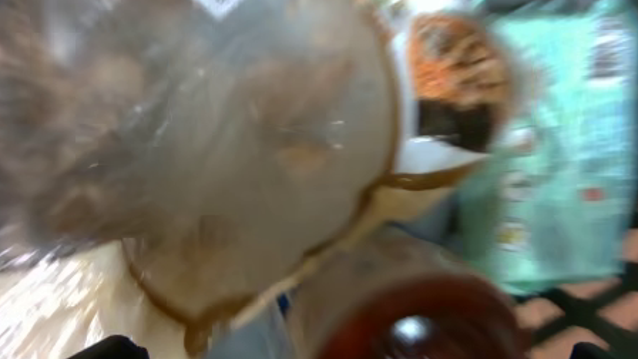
Of the surface at [605, 7] and the surface at [131, 20], the camera is farther from the surface at [605, 7].
Given the surface at [150, 261] and the surface at [455, 198], the farther one from the lens is the surface at [455, 198].
The segment joining the surface at [455, 198] and the surface at [3, 248] has a length of 6.2 inches.
A string stretched from the surface at [477, 304] to the surface at [107, 262] would measure 3.5 inches.
The distance from the camera to the surface at [477, 304] is 4.4 inches.
The 3D distance between the surface at [150, 261] and the surface at [131, 20] comes to 2.4 inches.
The estimated depth of the surface at [3, 248] from the camera is 4.2 inches.
Looking through the camera, the surface at [107, 262] is about 4.3 inches away.
